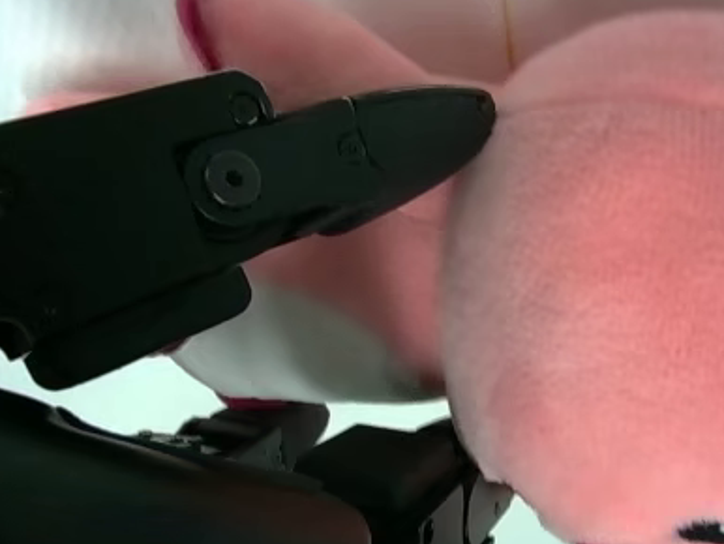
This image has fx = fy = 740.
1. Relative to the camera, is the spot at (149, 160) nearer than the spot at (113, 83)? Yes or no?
Yes
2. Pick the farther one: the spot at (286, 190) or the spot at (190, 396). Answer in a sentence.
Of the spot at (286, 190) and the spot at (190, 396), the one with the larger depth is the spot at (190, 396).
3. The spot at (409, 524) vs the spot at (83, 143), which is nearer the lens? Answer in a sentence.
Checking the spot at (409, 524) against the spot at (83, 143), the one with less depth is the spot at (83, 143).
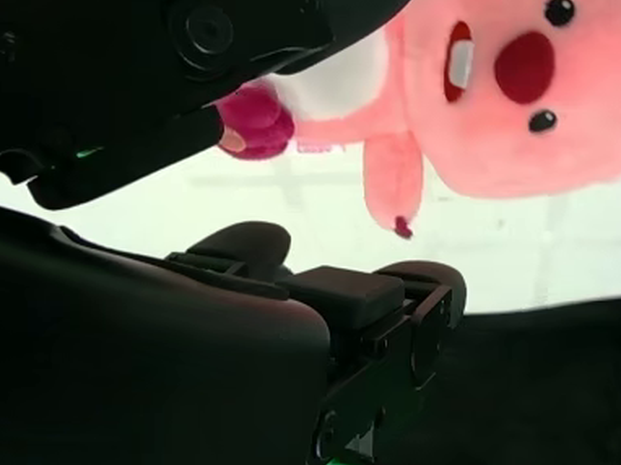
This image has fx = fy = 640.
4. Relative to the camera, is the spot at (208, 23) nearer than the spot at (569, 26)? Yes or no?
Yes
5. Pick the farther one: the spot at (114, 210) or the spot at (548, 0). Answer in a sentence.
Of the spot at (114, 210) and the spot at (548, 0), the one with the larger depth is the spot at (114, 210).
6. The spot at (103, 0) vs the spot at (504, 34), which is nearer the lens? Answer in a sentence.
Checking the spot at (103, 0) against the spot at (504, 34), the one with less depth is the spot at (103, 0).
